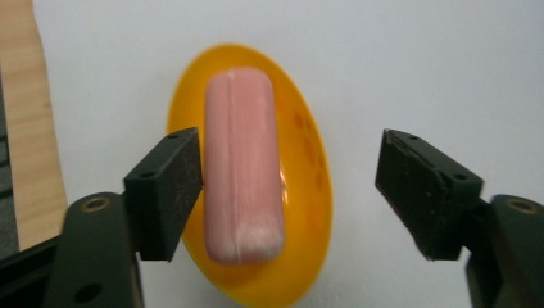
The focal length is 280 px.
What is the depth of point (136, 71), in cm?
19.8
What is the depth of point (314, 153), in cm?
13.9
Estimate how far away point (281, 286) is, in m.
0.122
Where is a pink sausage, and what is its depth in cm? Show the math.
Pixel: (241, 164)
Endpoints: (241, 68), (245, 262)
Size in pixels = √((245 − 241)² + (262 − 68)²) = 194 px
Physical size ≈ 7.6 cm
Distance = focal length × physical size / size in pixels = 280 × 7.6 / 194 = 11.0 cm
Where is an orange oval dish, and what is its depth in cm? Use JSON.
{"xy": [308, 193], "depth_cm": 14.2}
